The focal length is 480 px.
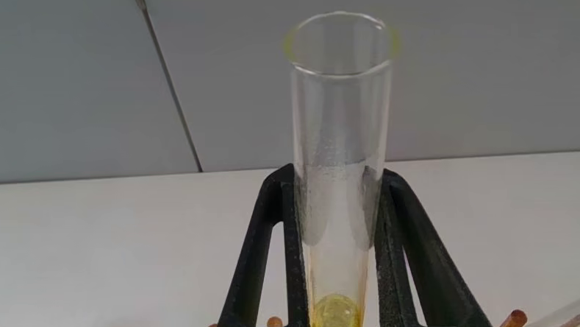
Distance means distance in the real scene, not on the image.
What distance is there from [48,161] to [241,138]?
16.7 cm

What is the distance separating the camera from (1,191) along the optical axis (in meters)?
0.417

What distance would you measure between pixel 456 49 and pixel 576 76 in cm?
9.4

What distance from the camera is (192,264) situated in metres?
0.348

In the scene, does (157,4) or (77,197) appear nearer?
(157,4)

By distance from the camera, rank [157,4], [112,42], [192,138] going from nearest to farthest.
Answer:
[157,4]
[112,42]
[192,138]

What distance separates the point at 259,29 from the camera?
30.5cm

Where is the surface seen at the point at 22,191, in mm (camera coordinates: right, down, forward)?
(-234, 25, 414)

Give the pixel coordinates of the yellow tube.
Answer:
(340, 177)

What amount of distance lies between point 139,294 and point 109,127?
0.130m

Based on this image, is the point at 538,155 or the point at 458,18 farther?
the point at 538,155

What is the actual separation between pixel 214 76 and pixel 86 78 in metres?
0.089

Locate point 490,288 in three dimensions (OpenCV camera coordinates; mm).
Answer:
(136, 85, 315)

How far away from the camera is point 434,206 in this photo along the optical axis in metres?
0.365

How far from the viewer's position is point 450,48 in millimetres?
316

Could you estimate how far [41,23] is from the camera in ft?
0.994

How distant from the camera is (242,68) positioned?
327 millimetres

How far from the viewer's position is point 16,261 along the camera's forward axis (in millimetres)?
364
